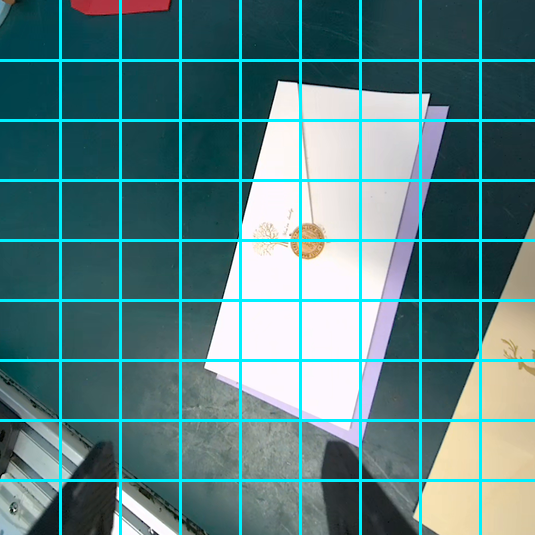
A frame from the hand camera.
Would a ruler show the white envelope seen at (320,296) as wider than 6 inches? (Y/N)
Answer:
N
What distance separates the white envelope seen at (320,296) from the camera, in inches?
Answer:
Approx. 11.0 inches
